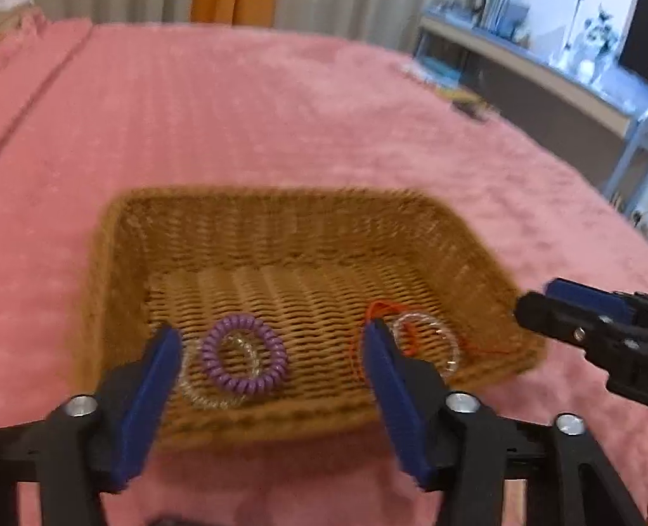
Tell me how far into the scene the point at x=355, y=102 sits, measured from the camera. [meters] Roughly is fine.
0.69m or so.

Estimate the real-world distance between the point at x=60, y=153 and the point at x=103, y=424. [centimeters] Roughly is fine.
Around 43cm, point to point.

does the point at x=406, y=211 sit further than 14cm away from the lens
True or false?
true

